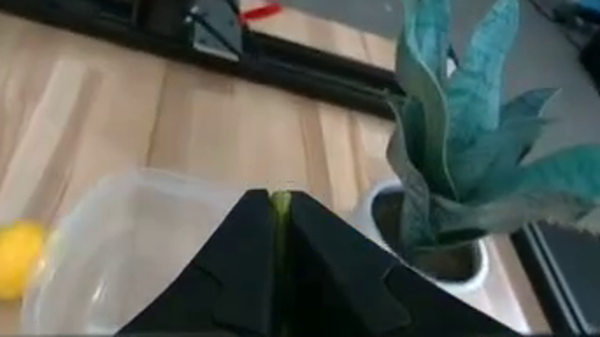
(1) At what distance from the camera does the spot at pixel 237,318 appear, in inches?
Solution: 2.4in
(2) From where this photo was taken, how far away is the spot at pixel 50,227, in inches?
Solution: 14.7in
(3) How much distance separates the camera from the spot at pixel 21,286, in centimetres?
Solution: 31.3cm
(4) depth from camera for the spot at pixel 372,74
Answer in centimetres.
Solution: 65.2cm
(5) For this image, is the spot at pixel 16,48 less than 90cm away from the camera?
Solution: yep
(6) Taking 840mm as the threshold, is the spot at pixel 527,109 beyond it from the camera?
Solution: nope
